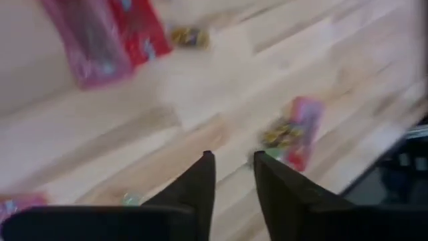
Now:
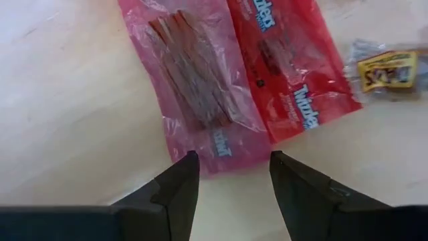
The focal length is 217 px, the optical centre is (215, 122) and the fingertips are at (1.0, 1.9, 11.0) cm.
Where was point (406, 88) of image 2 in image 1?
[192, 44]
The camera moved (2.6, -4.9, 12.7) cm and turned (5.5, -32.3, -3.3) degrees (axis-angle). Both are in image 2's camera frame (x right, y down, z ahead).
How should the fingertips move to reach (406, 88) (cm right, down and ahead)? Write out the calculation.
Match in image 1: (192, 44)
Lens distortion: small
With the camera's turn undone = (192, 44) rotated by (-5.5, 32.3, 3.3) degrees = (325, 62)
Shift in x = 325 - 406 = -81 px
Pixels from centre = 325 - 215 = 110 px
Depth = (focal length * move right - pixels from centre * move ahead) / shift = (217 * 2.6 - 110 * 12.7) / (-81) = (564.2 - 1397) / (-81) = -832.8 / (-81) = 10.3 cm
Right of the camera: about 9.2 cm
Down from the camera: about -1.7 cm
From the fingertips = (right, down, depth) - fingertips = (9.2, -1.7, 10.3) - (1.0, 1.9, 11.0) = (8.2, -3.6, -0.7) cm
Between the fingers? no
